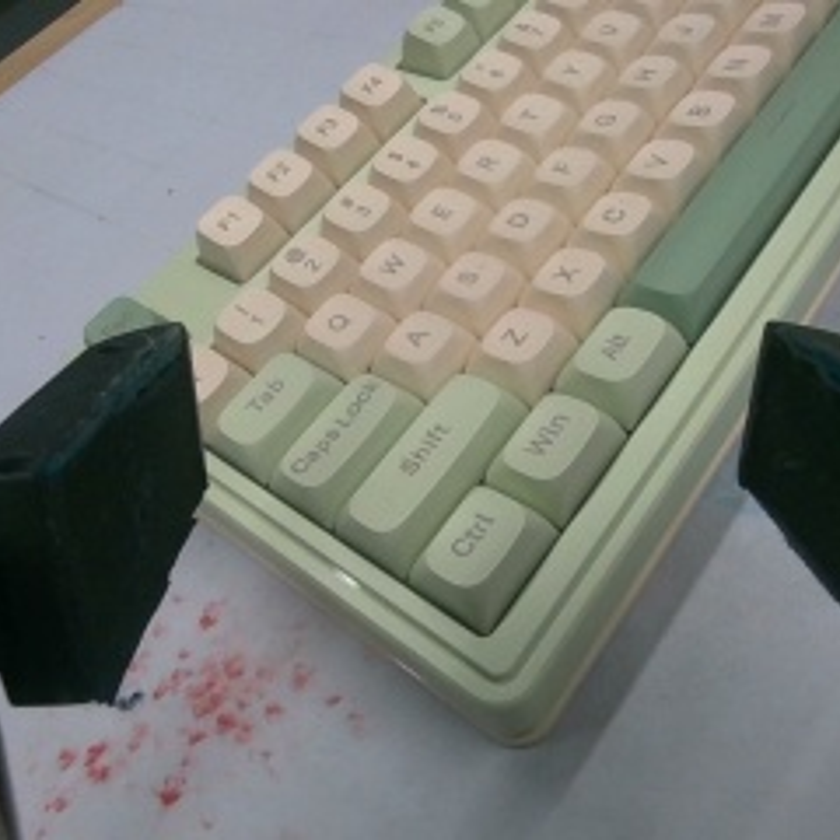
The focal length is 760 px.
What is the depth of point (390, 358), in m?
0.159
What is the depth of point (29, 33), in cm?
148.0
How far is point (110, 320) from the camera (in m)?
0.178
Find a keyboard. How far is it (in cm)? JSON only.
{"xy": [477, 288], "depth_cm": 16.3}
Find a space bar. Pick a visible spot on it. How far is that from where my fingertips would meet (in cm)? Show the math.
Where the fingertips would meet: pixel (468, 388), depth ≈ 10.8 cm
Space bar: pixel (694, 267), depth ≈ 15.2 cm
Forward = object depth - fingertip depth = 15.2 - 10.8 = 4.4 cm
Right of the fingertips ≈ 4.7 cm
Down from the fingertips ≈ -2.6 cm
Distance = sqrt(forward^2 + right^2 + down^2) = sqrt(4.4^2 + 4.7^2 + (-2.6)^2) = 6.9 cm
